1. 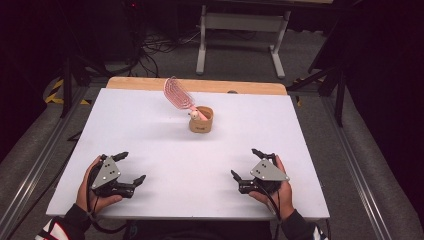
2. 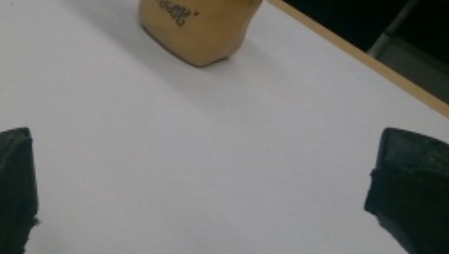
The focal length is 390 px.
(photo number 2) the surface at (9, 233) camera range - 6.9 cm
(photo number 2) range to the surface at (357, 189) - 25.5 cm
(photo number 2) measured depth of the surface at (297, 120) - 29.0 cm
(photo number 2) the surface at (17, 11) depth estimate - 24.8 cm
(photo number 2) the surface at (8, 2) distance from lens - 25.1 cm
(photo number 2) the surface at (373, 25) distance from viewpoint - 163.1 cm
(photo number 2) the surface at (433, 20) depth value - 155.3 cm
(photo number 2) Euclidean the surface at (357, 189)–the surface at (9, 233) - 22.3 cm
